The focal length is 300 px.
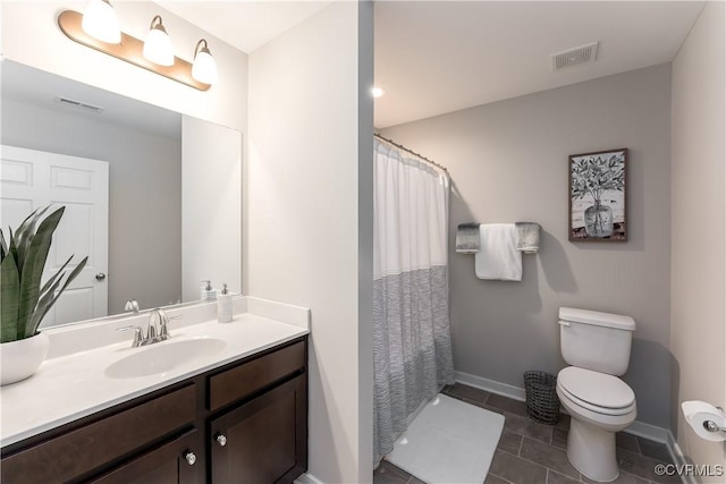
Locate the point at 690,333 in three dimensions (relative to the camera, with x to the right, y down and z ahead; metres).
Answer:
(1.74, 0.49, 1.57)

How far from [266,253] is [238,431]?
864 millimetres

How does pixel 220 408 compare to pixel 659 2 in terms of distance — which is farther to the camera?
pixel 659 2

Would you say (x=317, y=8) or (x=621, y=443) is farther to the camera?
(x=621, y=443)

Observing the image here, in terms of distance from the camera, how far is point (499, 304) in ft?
8.06

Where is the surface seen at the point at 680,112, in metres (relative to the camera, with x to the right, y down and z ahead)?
(1.85, -0.76, 1.73)

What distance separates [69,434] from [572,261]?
8.94 ft

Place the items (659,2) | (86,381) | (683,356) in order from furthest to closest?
(683,356) > (659,2) > (86,381)

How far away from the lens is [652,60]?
1862 mm

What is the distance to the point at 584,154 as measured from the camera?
210 centimetres

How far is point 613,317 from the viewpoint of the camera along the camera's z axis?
1.92 m

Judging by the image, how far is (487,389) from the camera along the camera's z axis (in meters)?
2.50

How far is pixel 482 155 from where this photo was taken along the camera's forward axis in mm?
2510

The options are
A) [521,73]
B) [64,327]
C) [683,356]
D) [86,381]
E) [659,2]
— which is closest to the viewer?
[86,381]

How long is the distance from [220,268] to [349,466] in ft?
4.02

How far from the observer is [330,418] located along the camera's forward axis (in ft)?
4.68

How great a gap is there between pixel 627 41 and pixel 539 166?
828mm

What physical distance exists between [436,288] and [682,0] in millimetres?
2045

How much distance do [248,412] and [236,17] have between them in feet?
6.14

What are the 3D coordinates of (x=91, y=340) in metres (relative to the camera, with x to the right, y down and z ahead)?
(-1.13, 0.41, 1.23)

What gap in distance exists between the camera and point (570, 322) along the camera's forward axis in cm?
200

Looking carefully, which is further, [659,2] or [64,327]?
[659,2]

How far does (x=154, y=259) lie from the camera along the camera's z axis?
4.75 feet
